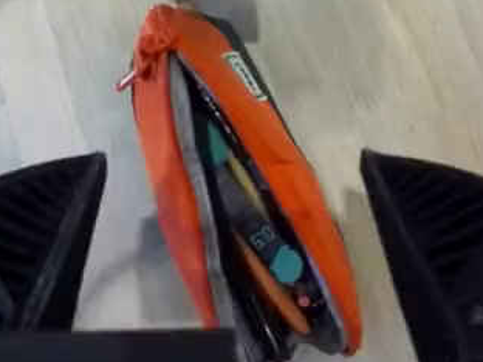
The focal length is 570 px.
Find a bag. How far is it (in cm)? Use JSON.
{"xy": [253, 235], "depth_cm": 34.4}
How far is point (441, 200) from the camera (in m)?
0.149
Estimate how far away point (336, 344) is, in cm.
30.8
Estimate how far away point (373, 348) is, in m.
0.367
